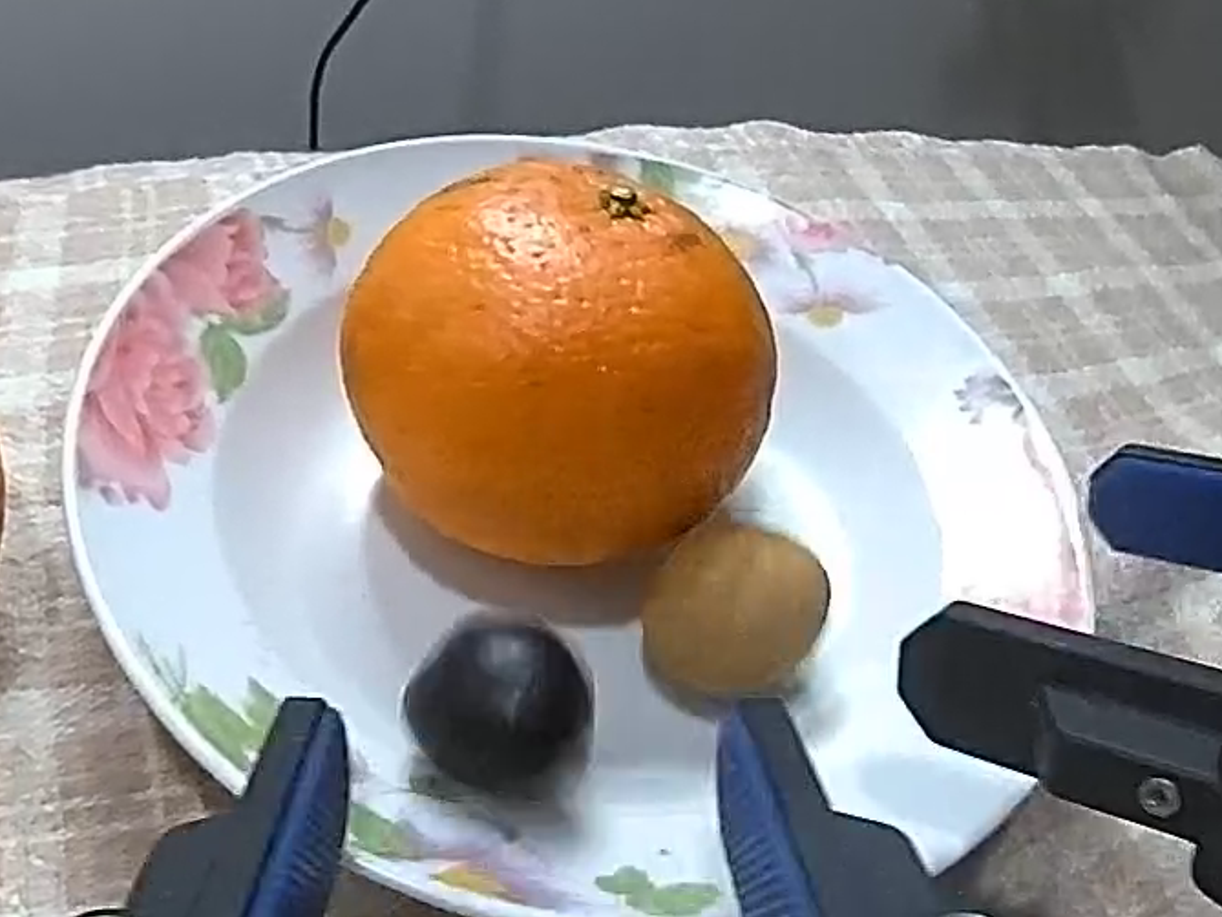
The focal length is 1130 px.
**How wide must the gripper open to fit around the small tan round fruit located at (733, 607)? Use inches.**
approx. 1.1 in

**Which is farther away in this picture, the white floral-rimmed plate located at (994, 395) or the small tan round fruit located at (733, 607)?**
the white floral-rimmed plate

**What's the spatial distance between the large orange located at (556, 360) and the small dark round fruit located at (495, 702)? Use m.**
approx. 0.050 m

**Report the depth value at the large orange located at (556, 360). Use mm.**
approx. 163 mm

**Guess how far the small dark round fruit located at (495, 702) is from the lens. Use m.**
approx. 0.144 m

